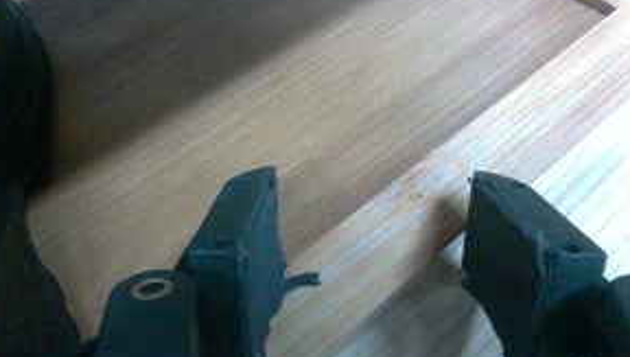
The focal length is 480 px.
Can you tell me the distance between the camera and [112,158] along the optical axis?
0.14 m

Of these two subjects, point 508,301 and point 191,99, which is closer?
point 508,301

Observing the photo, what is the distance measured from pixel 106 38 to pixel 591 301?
0.16m

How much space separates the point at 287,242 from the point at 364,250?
0.78 inches

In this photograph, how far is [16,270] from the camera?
0.09 metres

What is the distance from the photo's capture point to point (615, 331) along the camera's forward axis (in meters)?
0.06

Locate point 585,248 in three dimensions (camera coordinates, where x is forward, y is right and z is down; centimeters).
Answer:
(6.6, 3.9, 1.0)

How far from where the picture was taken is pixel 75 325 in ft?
0.31

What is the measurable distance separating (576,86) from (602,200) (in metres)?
0.03

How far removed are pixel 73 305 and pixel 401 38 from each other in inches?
4.61

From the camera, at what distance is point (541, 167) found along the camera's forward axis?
0.378 feet

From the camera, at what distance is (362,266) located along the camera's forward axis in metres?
0.10

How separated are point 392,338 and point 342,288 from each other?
0.02m

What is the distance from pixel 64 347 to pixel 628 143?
14.0cm

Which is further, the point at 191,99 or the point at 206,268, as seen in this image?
the point at 191,99

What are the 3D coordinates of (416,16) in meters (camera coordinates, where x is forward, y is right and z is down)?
(0.154, 0.033, -0.052)

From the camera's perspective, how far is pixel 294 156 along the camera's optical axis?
0.13 meters

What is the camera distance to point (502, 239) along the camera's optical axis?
7.8cm

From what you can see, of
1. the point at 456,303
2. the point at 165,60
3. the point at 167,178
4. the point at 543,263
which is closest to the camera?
the point at 543,263

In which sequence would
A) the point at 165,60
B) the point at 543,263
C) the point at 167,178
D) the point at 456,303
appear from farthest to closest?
the point at 165,60
the point at 167,178
the point at 456,303
the point at 543,263

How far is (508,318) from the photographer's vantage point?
0.250 ft

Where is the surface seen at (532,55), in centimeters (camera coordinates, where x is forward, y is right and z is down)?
(13.9, 6.4, -3.6)

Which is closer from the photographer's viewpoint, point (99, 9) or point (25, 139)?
point (25, 139)
